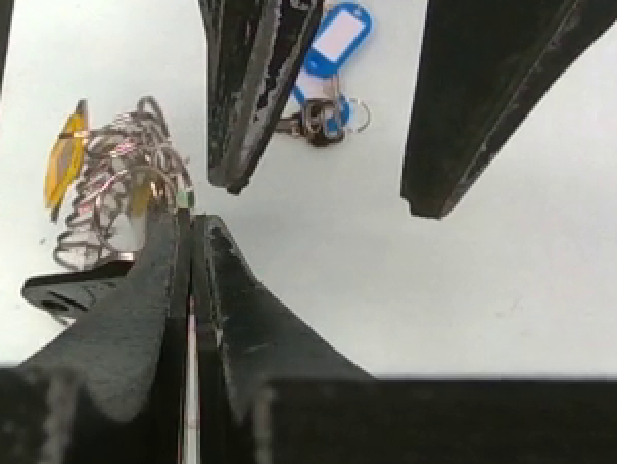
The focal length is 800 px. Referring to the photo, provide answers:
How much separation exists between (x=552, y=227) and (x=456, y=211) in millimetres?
54

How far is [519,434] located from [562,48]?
112 millimetres

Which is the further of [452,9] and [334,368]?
[452,9]

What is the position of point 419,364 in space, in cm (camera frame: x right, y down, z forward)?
(5.1, 6.1, 39.4)

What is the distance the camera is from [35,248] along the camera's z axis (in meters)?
0.345

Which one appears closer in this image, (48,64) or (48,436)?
(48,436)

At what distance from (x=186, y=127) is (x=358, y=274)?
0.108 meters

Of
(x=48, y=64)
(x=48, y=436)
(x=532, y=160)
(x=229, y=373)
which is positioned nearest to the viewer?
(x=48, y=436)

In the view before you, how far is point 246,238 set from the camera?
377 millimetres

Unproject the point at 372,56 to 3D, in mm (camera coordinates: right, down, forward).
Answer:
(33, -92, 417)

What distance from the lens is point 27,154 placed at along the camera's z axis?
1.155ft

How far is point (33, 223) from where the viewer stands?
1.138 feet

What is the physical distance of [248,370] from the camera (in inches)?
3.15

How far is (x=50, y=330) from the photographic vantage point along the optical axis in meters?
0.342

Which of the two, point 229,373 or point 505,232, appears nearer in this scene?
point 229,373

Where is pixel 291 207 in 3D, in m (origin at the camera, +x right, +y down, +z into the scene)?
(-0.009, -0.012, 0.387)

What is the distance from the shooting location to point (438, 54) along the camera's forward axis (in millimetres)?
159

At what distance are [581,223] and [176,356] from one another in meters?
0.386

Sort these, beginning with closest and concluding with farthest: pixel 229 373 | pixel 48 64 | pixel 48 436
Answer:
pixel 48 436 < pixel 229 373 < pixel 48 64

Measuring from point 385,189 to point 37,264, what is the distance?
0.172 metres

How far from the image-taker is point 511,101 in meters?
0.142

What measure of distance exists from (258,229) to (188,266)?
0.871 feet

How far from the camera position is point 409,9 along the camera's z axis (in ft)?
1.412
